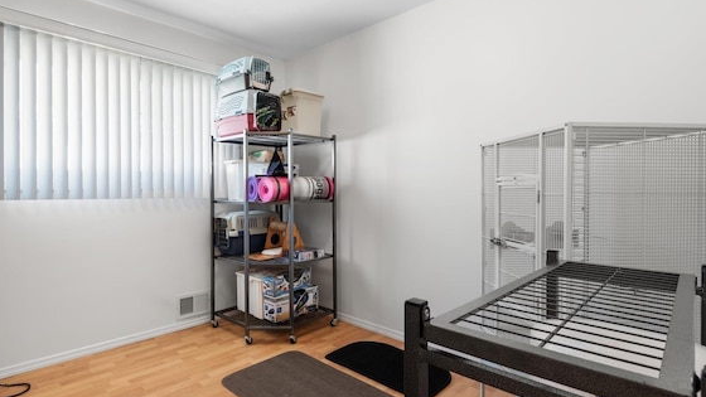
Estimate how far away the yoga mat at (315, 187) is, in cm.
297.3
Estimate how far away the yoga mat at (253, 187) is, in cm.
281.8
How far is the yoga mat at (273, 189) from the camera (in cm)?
275.8
